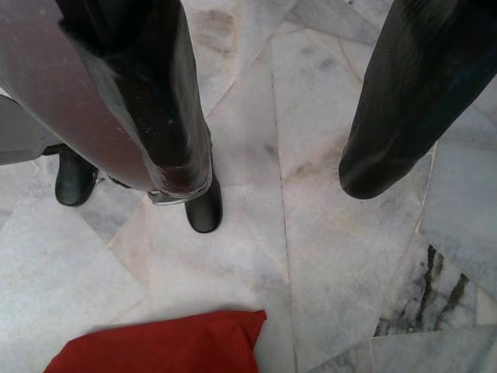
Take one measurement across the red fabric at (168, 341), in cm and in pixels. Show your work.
Real span: about 32.5 cm
Opposite edges: (69, 341), (255, 341)
Span in the image = 255 - 69 = 186 px
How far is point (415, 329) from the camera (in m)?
0.574
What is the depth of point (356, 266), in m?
0.586
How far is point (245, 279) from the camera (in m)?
0.580
